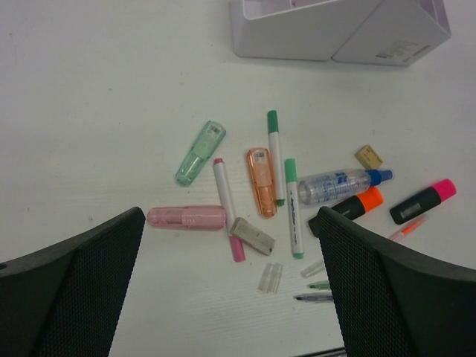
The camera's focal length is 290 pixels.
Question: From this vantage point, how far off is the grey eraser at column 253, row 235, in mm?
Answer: 325 mm.

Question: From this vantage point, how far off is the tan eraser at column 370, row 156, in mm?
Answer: 388 mm.

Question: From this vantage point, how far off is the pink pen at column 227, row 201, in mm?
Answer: 338 mm.

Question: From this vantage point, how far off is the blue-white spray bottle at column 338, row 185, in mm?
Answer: 354 mm.

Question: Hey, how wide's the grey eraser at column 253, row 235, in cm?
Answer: 2.1 cm.

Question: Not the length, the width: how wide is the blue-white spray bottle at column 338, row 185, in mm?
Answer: 34 mm.

